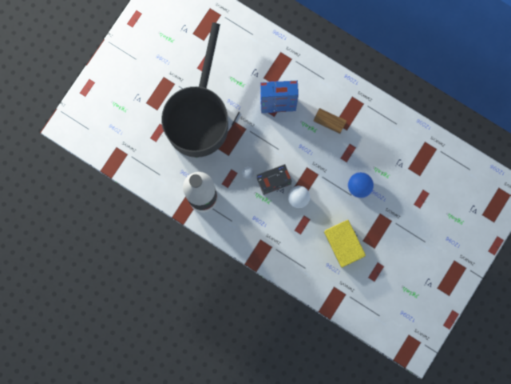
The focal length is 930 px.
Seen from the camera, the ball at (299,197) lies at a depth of 2.36 m.
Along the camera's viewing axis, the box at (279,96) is 2.27 m out.
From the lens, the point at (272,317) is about 3.07 m away.
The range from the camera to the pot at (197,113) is 2.44 m.
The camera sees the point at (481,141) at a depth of 3.15 m.
